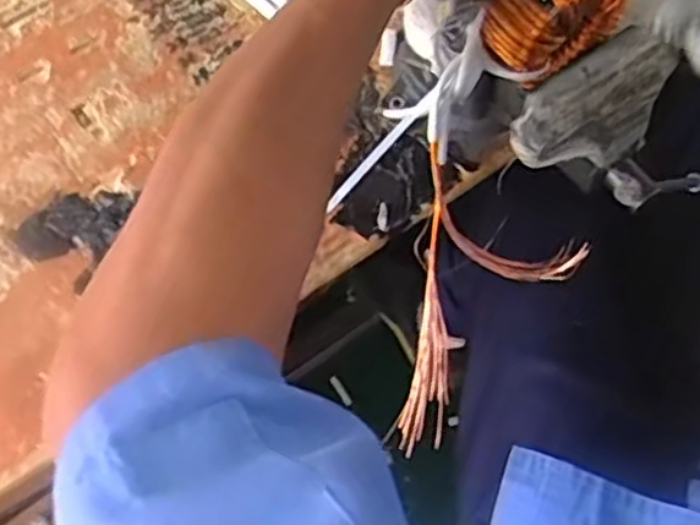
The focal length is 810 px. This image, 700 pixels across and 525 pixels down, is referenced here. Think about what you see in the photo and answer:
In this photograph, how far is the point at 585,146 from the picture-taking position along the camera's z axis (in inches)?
17.55

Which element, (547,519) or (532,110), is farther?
(547,519)

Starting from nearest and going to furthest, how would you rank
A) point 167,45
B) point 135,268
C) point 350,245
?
point 135,268, point 350,245, point 167,45

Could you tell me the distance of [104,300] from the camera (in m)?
0.264

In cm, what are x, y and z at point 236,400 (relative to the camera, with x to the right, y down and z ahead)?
(-3.3, 4.0, 24.3)

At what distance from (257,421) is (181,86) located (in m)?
0.423

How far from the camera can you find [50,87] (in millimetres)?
624

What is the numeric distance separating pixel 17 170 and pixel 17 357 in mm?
140

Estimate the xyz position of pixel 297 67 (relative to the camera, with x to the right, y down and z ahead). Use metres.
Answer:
(-0.021, -0.079, 0.326)

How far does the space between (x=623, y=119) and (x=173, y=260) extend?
284 mm

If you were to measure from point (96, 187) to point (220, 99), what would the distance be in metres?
0.313

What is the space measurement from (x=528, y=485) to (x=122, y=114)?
392mm

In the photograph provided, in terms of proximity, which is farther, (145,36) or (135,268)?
(145,36)

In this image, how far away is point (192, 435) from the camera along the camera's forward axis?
0.233 metres

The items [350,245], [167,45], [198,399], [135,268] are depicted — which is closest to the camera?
[198,399]

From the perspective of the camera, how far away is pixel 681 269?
568 millimetres

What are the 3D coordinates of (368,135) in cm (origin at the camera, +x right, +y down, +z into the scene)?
(1.4, -9.2, 58.3)

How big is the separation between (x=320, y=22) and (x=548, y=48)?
0.456 feet

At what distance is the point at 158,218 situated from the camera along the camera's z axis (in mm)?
272

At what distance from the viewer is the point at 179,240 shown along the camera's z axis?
266mm

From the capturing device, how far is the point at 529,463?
1.834 feet

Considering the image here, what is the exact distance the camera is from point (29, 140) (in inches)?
23.89

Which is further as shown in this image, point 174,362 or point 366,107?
point 366,107
